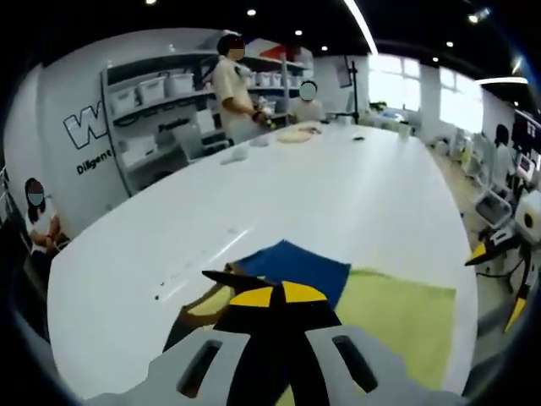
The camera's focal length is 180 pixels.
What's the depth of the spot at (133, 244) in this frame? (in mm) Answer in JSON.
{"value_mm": 373}

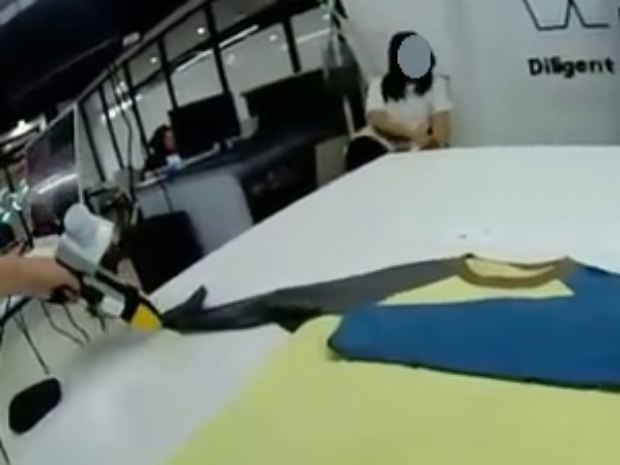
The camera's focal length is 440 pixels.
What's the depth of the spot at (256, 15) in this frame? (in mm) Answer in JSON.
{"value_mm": 3898}

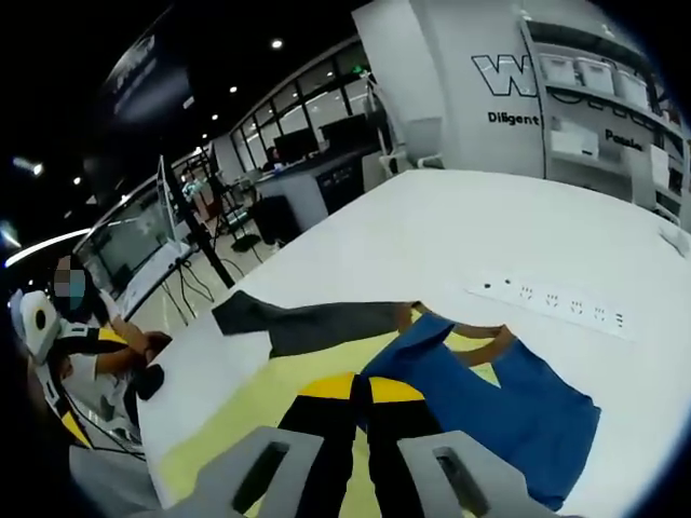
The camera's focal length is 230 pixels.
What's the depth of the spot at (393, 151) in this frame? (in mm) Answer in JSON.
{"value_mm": 2131}

